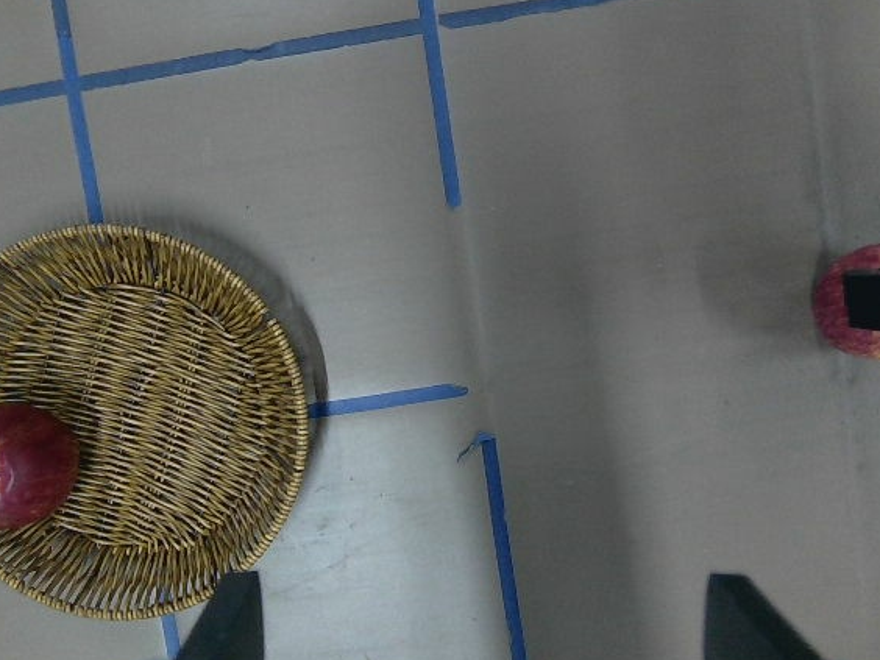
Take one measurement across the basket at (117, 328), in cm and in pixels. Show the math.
Real span ≈ 25.3 cm
Opposite edges: (113, 225), (113, 618)
Apparent span = 618 - 225 = 393 px
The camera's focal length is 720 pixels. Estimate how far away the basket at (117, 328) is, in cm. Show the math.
Depth = focal length * real span / apparent span = 720 * 25.3 / 393 = 46.4 cm
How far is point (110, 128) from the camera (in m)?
0.475
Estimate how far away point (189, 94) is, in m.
0.472
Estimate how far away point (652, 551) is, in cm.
48.6
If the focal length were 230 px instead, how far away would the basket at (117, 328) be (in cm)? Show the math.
Depth = focal length * real span / apparent span = 230 * 25.3 / 393 = 14.8 cm
